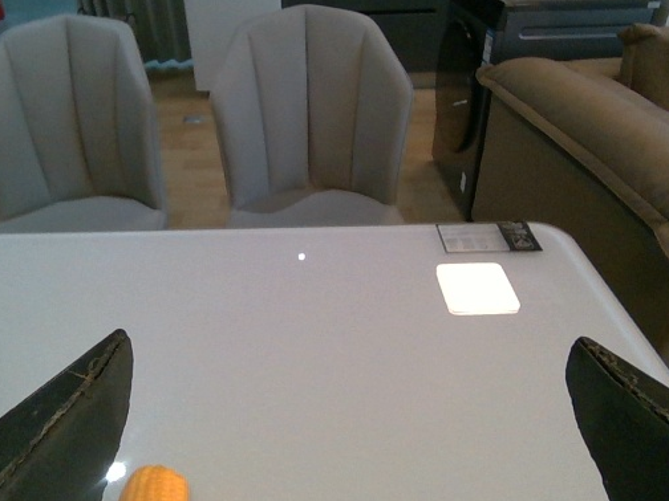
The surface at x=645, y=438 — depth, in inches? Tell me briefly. Looks like 3.3 in.
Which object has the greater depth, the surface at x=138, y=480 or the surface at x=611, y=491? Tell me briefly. The surface at x=138, y=480, by depth.
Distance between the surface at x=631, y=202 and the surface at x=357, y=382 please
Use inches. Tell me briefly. Roughly 30.2 in.
